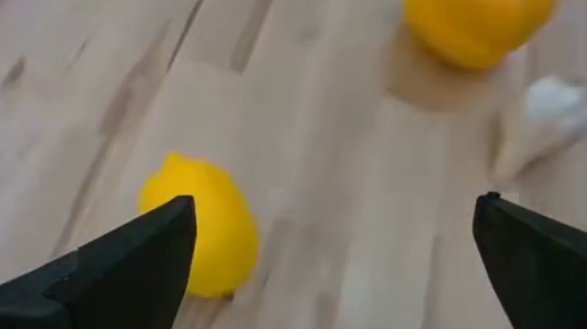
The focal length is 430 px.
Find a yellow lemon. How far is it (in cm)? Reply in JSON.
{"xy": [192, 176], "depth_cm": 19.3}
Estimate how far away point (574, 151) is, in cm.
26.8
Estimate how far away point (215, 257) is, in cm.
18.2
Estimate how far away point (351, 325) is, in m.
0.215
